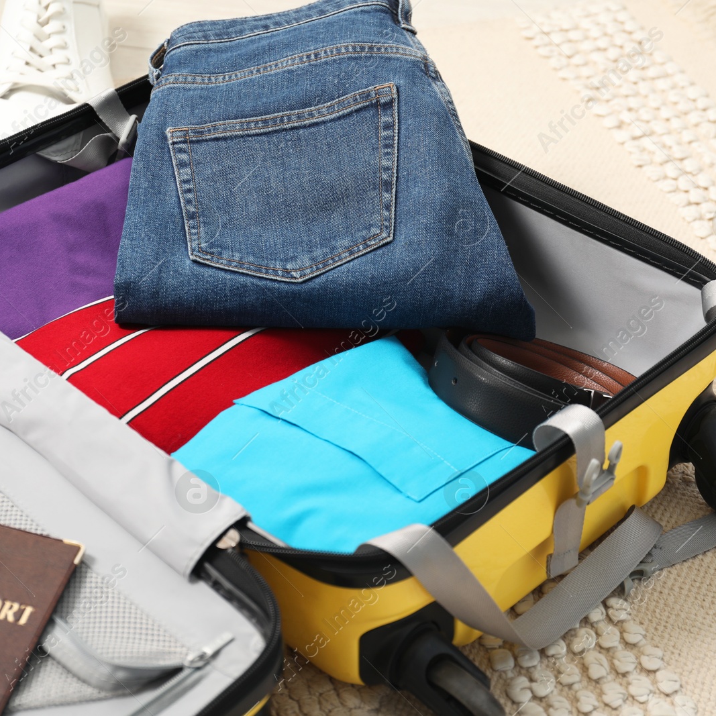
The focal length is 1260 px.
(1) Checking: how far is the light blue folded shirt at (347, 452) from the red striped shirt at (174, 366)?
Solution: around 5.5 inches
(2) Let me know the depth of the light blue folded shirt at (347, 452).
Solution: around 29.8 inches
